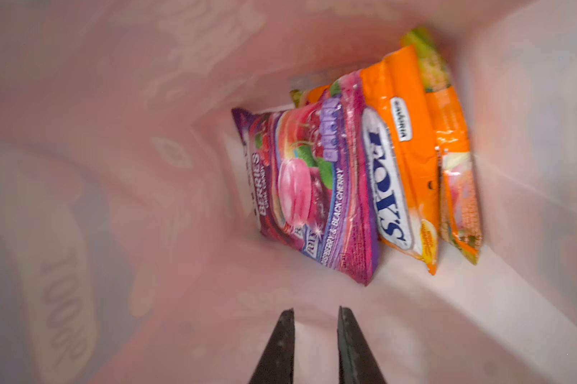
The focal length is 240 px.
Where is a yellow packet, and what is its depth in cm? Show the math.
Location: (460, 223)
Edge pixels: (421, 28), (471, 262)
Span in the image = sqrt((471 - 421)**2 + (262 - 28)**2) = 239 px
Real span ~ 14.5 cm
Distance from the camera = focal length * real span / span in the image = 240 * 14.5 / 239 = 14.6 cm
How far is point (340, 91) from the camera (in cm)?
16.5
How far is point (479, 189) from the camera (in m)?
0.160
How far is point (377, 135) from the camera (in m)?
0.158
